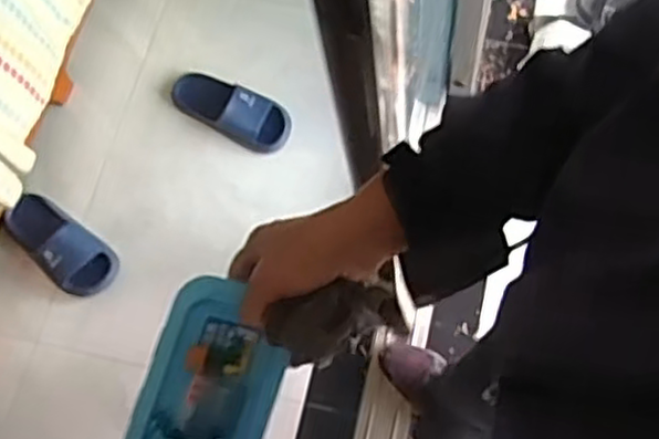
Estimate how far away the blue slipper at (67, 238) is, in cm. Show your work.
Opposite edges: (12, 207), (107, 287)
True size parallel to the image plane ≈ 23.1 cm
Size in pixels = √((107 − 12)² + (287 − 207)²) = 124 px
Focal length ≈ 760 px
Distance from the camera = focal length × true size ÷ size in pixels = 760 × 23.1 ÷ 124 = 141.6 cm
